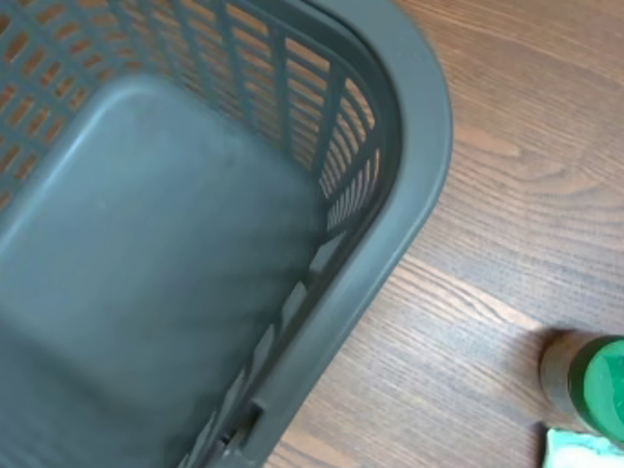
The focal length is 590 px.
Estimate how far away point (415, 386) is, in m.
0.46
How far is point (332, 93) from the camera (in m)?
0.29
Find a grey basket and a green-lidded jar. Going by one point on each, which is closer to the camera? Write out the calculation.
Grey basket: at (75, 121), depth ≈ 50.3 cm
Green-lidded jar: at (590, 366), depth ≈ 37.7 cm
Depths: 37.7 < 50.3
Answer: green-lidded jar
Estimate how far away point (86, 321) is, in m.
0.47
